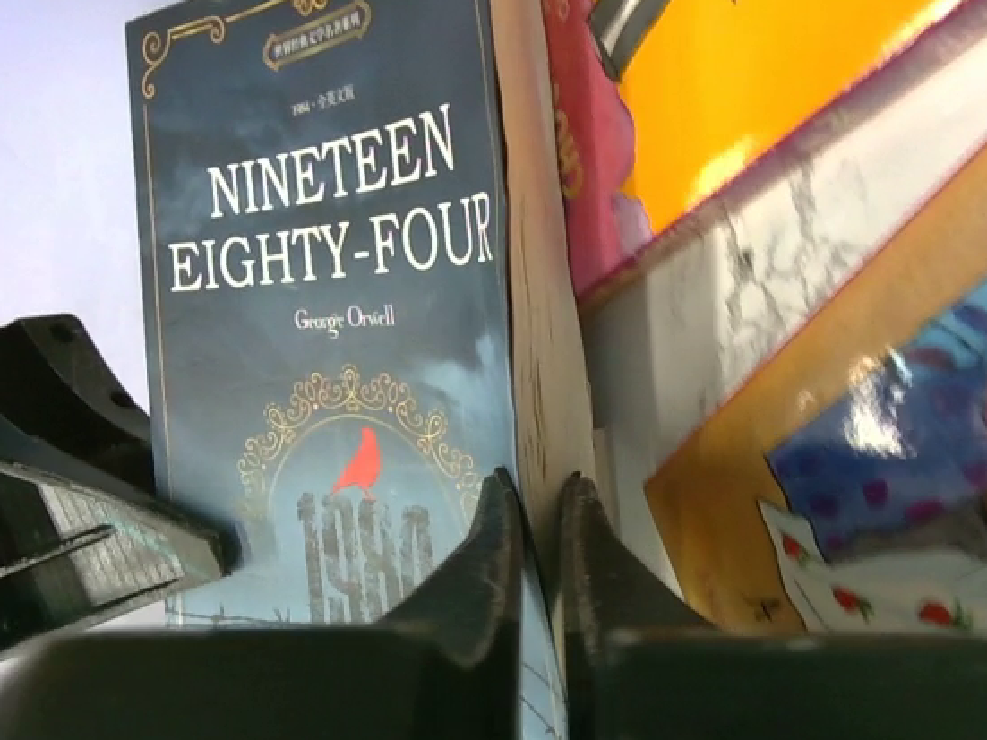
Which way is the book @ column 350, row 232 from the fingertips, left or right, and how far? (Unit: millimeters)
left 47
how far do the fingers have to go forward to get to the book @ column 350, row 232
(Unit: millimeters)
56
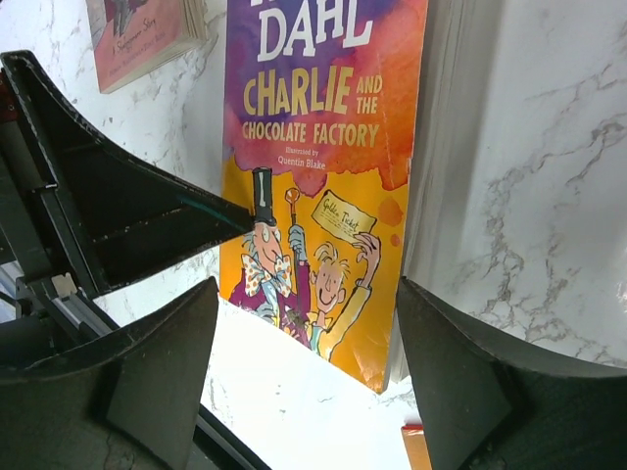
Which way is the book @ column 320, row 93 from the fingertips, left or right, and how far? (Unit: millimeters)
right 6
how far do the fingers have to go forward to get to the book @ column 320, row 93
(Unit: millimeters)
75
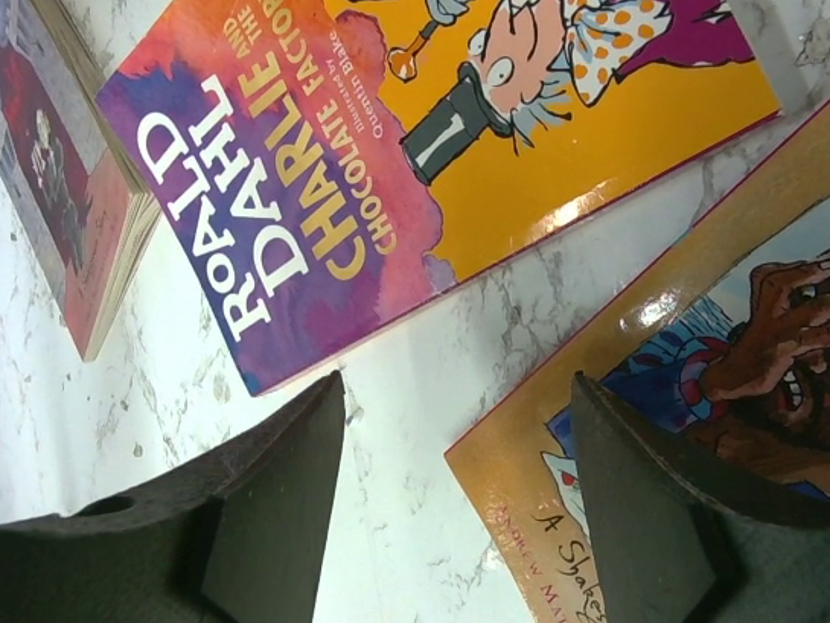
Which way is the book @ column 354, row 130 from the fingertips, left or right, and how far? (Unit: millimeters)
left 30
how far do the fingers have to go forward to get to the book @ column 354, row 130
(Unit: millimeters)
71
